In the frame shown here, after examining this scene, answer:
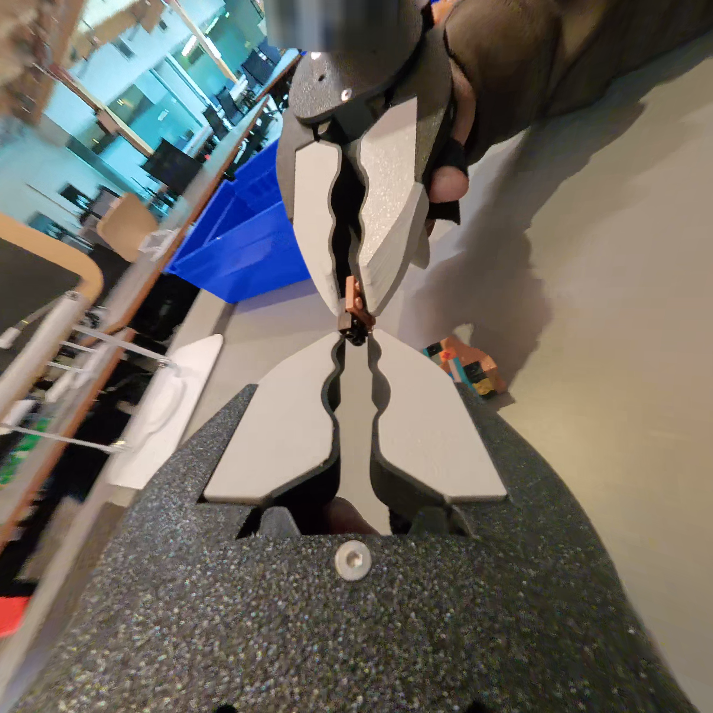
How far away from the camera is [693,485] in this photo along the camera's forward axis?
0.404 ft

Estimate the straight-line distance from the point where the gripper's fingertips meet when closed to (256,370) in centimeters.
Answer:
24.6

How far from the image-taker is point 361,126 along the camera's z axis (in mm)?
151

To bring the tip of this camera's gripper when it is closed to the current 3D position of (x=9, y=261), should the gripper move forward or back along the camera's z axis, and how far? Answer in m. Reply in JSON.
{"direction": "forward", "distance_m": 0.234}

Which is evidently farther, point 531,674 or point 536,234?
point 536,234

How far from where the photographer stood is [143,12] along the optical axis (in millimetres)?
4906

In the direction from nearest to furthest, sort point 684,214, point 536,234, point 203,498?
point 203,498
point 684,214
point 536,234

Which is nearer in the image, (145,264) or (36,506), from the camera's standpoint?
(36,506)

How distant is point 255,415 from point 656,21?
341 mm

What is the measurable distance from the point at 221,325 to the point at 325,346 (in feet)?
1.416

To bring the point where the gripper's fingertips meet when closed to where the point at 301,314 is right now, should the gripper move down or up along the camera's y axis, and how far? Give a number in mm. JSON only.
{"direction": "up", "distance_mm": 41}

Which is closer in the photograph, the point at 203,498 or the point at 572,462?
the point at 203,498

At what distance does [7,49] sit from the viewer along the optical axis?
4270mm

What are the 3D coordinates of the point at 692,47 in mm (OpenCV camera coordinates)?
(252, -232, 224)

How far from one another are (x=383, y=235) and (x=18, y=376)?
1.533 feet

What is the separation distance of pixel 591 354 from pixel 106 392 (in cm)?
177.6

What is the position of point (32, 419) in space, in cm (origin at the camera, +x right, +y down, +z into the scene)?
(-171.4, 33.5, 158.5)

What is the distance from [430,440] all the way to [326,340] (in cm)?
5.9

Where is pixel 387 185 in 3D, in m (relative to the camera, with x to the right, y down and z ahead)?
(0.013, -0.072, 0.127)

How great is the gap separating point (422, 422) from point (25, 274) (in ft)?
1.810

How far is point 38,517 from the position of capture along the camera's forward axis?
123.7 centimetres

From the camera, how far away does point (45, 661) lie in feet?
1.020

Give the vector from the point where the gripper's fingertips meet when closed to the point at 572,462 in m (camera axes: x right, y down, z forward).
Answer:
(0.108, 0.062, 0.005)

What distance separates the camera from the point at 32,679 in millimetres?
308

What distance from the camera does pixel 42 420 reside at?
4.838 feet

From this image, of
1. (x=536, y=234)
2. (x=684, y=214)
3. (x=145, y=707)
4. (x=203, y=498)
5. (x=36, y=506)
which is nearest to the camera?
(x=145, y=707)

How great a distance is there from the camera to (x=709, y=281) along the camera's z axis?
5.99 inches
